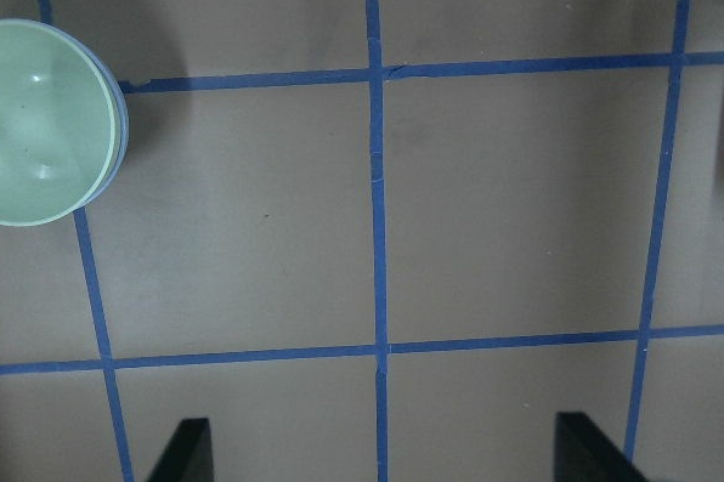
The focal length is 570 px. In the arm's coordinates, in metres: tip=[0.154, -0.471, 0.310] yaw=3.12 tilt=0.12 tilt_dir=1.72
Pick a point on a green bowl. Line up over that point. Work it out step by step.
Green bowl: pixel (37, 114)
Going straight down, the gripper lands at: (344, 209)
Offset right in the picture ≈ -0.233 m
Offset up in the picture ≈ 0.083 m
Picture right, in the arm's axes = (cos(yaw), sin(yaw)) = (cos(3.12), sin(3.12)) = (-1.000, 0.022)
Picture up, in the arm's axes = (-sin(yaw), cos(yaw)) = (-0.022, -1.000)
Move = offset right × picture right + offset up × picture up = -0.233 × (-1.000, 0.022) + 0.083 × (-0.022, -1.000) = (0.231, -0.088) m
Goal = tip + move = (0.154, -0.471) + (0.231, -0.088) = (0.385, -0.559) m
Distance to move = √(0.231² + (-0.088)²) = 0.247 m
Lined up already (within 0.02 m)? 0.247 ≥ 0.02, so no
